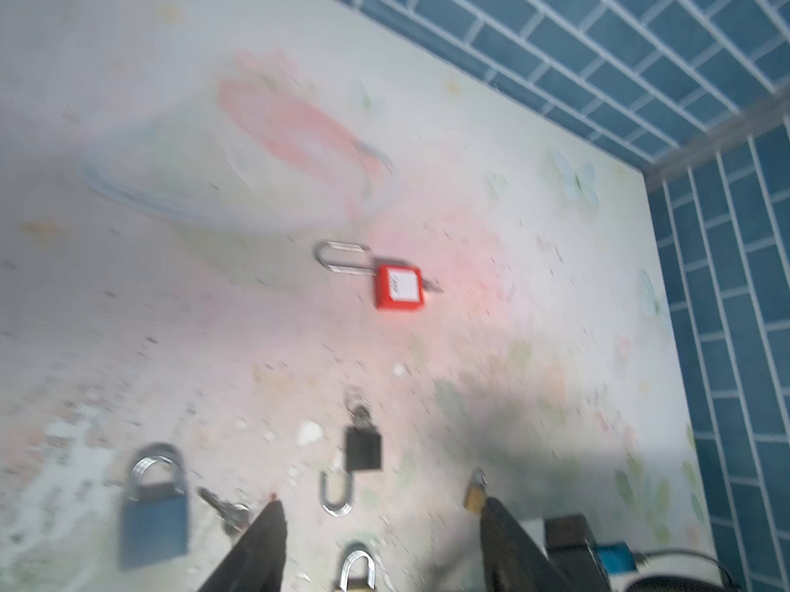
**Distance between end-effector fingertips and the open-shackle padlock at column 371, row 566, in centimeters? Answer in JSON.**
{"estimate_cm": 22.7}

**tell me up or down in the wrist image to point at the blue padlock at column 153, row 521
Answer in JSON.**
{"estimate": "down"}

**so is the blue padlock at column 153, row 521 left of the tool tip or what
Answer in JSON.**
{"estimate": true}

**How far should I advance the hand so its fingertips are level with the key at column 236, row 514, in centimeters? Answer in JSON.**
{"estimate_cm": 9.8}

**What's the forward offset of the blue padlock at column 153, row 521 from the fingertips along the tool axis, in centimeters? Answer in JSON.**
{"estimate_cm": 7.7}

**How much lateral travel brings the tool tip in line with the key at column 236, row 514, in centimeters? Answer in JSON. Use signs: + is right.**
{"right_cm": -10.2}

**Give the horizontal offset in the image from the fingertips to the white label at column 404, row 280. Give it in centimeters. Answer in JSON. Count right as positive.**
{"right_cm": 2.7}

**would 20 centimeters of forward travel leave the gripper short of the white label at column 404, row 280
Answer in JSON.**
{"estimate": true}

